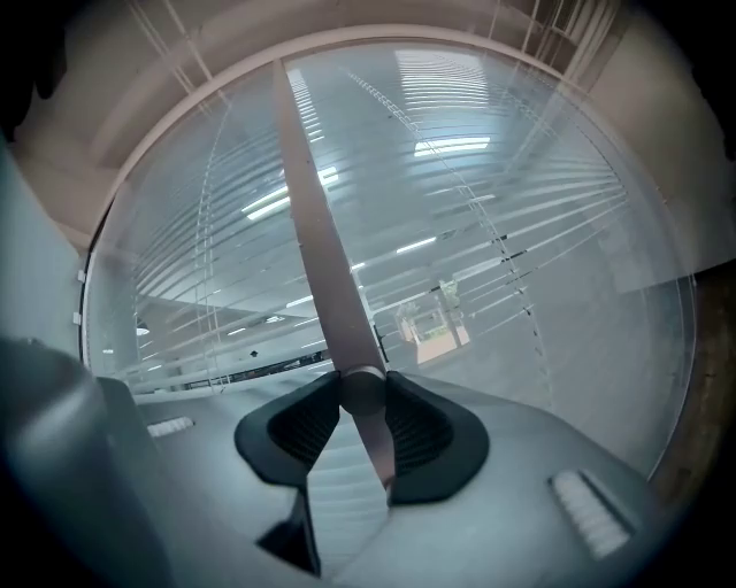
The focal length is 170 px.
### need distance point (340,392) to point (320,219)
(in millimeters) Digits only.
117

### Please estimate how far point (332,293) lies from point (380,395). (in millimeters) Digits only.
70

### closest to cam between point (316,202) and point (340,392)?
point (340,392)

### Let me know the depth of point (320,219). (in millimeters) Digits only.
120

